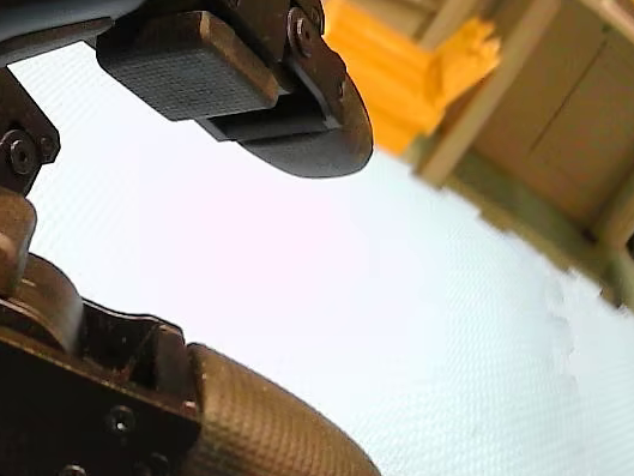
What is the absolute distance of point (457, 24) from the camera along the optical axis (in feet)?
8.160

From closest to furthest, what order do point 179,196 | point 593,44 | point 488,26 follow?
1. point 179,196
2. point 488,26
3. point 593,44

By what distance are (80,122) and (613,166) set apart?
2.448m

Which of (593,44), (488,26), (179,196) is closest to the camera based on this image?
(179,196)

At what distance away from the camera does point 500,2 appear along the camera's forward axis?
95.41 inches

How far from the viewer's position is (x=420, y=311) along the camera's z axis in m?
0.415

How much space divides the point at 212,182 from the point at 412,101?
1370 millimetres

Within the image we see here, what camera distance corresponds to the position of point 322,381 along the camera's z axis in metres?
0.328

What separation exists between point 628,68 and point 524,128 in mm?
439

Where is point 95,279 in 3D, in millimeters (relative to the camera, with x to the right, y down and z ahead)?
(-84, 16, 302)

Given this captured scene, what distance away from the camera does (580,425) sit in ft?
1.359

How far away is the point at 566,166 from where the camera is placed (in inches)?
101.86

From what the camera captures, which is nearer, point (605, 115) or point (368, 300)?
point (368, 300)

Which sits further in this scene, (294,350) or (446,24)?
(446,24)

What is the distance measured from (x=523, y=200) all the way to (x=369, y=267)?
88.13 inches

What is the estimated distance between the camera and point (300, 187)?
1.498 ft

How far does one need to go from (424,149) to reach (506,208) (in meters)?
0.738

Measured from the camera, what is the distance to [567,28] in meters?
2.393

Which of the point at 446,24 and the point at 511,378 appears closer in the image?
the point at 511,378

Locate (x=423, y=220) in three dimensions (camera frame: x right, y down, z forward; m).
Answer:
(0.068, -0.011, 0.510)

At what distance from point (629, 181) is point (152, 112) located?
2.435m

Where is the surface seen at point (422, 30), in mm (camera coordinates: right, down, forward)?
(354, -672, 2538)

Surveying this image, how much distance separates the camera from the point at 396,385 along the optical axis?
0.352 meters
